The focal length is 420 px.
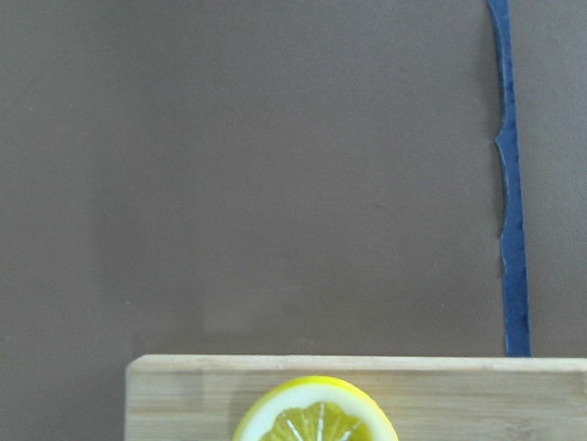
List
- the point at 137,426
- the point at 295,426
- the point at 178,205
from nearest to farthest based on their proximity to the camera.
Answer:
the point at 295,426 < the point at 137,426 < the point at 178,205

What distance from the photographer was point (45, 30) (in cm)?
20.8

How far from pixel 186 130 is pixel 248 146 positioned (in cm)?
3.0

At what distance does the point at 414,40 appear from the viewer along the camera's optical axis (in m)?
0.192

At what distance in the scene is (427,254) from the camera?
184 mm

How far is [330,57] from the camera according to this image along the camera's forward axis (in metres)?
0.194

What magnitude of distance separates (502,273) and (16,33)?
25.6 cm

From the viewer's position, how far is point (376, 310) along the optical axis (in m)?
0.184

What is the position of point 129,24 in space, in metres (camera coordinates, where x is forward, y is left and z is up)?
(0.204, 0.080, 0.094)

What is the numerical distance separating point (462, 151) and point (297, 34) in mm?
92

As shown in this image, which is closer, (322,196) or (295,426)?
(295,426)

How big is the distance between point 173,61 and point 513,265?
179mm

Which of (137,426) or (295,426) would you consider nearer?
(295,426)

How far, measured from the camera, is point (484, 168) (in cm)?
18.5

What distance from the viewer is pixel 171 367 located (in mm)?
175

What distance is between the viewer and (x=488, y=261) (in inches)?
7.15

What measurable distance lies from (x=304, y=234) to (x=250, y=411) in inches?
2.95

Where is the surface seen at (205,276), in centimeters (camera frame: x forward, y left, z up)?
(19.2, 4.0, -2.6)

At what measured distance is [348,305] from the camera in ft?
0.609

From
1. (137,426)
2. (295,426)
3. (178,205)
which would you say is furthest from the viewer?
(178,205)

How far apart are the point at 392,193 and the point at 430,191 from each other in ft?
0.055

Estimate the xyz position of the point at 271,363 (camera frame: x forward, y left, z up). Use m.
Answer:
(0.173, 0.010, -0.059)

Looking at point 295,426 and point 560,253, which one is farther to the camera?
point 560,253
